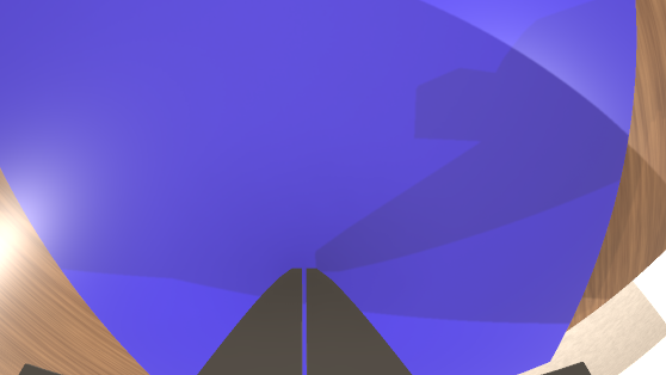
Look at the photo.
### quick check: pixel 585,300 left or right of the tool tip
That's right.

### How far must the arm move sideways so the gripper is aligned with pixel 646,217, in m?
Roughly 0.20m right.

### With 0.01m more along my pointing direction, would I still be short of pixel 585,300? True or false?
true

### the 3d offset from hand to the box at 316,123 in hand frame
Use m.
Should be 0.00m right, 0.05m up and 0.00m forward.

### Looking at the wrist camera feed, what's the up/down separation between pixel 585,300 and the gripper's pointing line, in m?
Shift 0.06m down to line up.

